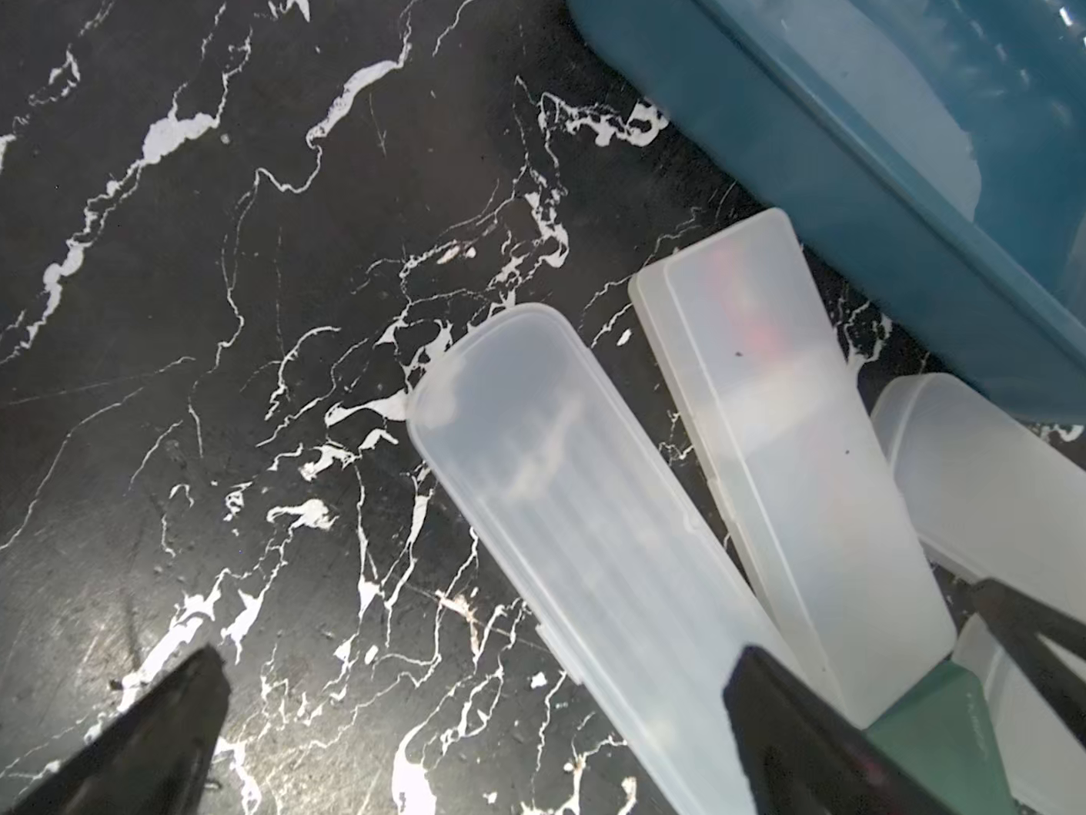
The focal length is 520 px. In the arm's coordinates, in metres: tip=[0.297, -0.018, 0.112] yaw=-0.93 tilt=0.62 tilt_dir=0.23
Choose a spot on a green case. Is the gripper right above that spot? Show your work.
Green case: at (935, 731)
Where the gripper would land: (407, 551)
Error right in the image ≈ 0.222 m
Error up in the image ≈ -0.079 m
Image right, in the arm's axes = (cos(yaw), sin(yaw)) = (cos(-0.93), sin(-0.93)) = (0.598, -0.802)
Image up, in the arm's axes = (-sin(yaw), cos(yaw)) = (0.802, 0.598)
Move = error right * image right + error up * image up = 0.222 * (0.598, -0.802) + (-0.079) * (0.802, 0.598) = (0.069, -0.225) m
New position = tip + move = (0.297, -0.018) + (0.069, -0.225) = (0.366, -0.243) m
Length of the move = sqrt(0.069^2 + (-0.225)^2) = 0.235 m
Lined up (within 0.02 m)? 0.235 >= 0.02, so no
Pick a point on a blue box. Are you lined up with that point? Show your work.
Blue box: at (880, 211)
Where the gripper would land: (407, 551)
Error right in the image ≈ 0.167 m
Error up in the image ≈ 0.117 m
Image right, in the arm's axes = (cos(yaw), sin(yaw)) = (cos(-0.93), sin(-0.93)) = (0.598, -0.802)
Image up, in the arm's axes = (-sin(yaw), cos(yaw)) = (0.802, 0.598)
Move = error right * image right + error up * image up = 0.167 * (0.598, -0.802) + 0.117 * (0.802, 0.598) = (0.194, -0.064) m
New position = tip + move = (0.297, -0.018) + (0.194, -0.064) = (0.491, -0.082) m
Length of the move = sqrt(0.194^2 + (-0.064)^2) = 0.204 m
Lined up (within 0.02 m)? 0.204 >= 0.02, so no
